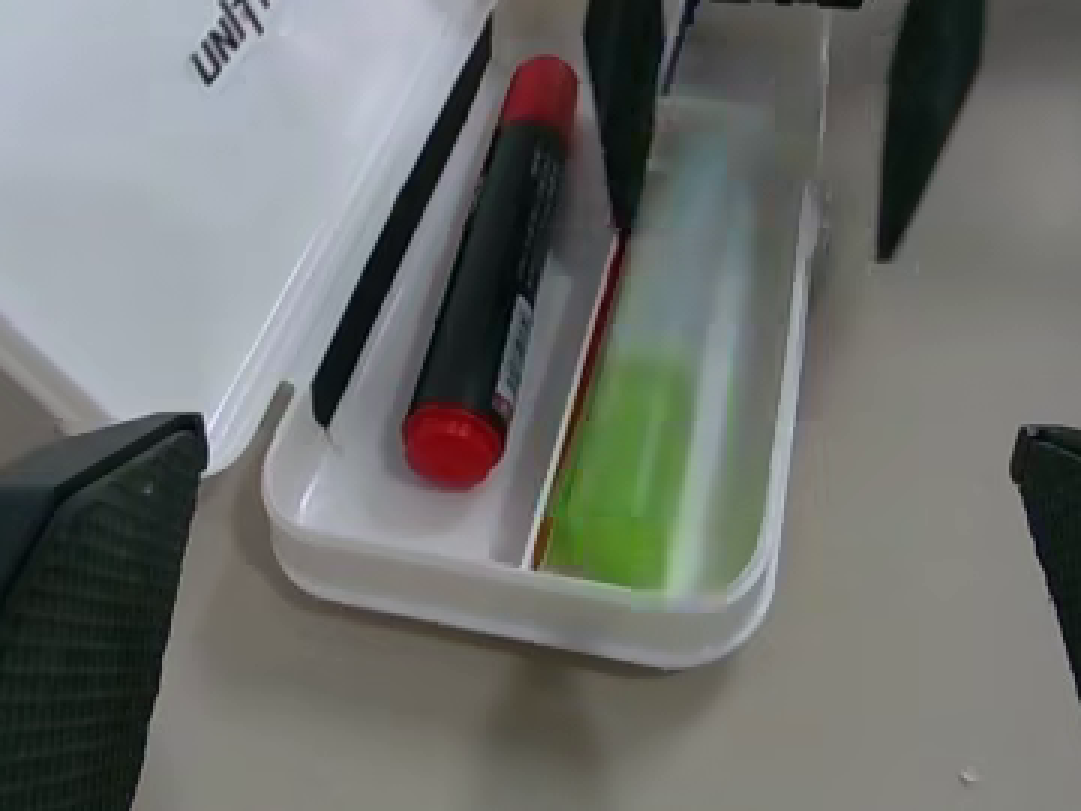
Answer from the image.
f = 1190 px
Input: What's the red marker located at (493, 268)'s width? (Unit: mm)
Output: Looks like 17 mm.
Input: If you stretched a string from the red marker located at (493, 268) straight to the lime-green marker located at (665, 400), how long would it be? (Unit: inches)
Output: Around 1.8 in, point to point.
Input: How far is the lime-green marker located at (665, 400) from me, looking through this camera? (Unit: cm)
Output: The camera is 22.7 cm from the lime-green marker located at (665, 400).
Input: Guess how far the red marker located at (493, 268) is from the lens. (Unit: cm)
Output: Depth: 24.4 cm.
